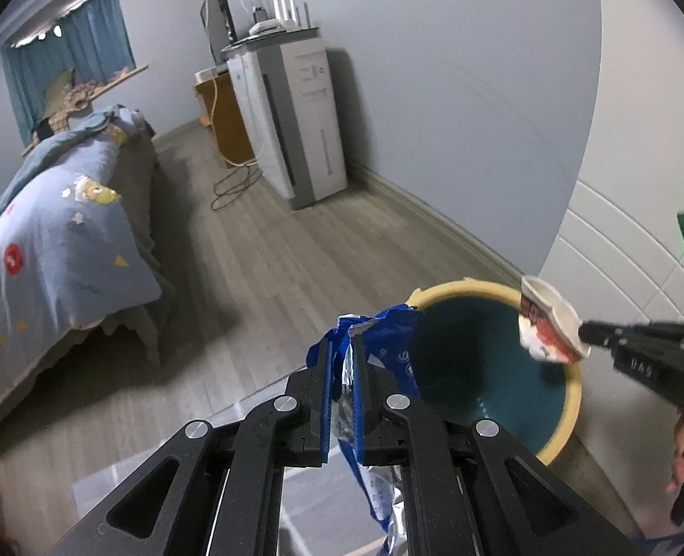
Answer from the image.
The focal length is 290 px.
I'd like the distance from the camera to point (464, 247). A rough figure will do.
Roughly 28 inches.
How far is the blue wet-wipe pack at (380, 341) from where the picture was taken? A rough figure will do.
I'd estimate 6 inches.
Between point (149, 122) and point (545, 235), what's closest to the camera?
Point (545, 235) is closer.
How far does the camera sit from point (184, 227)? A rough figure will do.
Point (184, 227) sits about 41 inches away.
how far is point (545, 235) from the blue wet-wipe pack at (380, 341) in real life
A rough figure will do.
20 inches or so.
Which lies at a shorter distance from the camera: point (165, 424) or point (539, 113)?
Point (539, 113), by the look of it.
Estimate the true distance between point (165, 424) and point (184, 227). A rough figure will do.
Just about 32 inches.
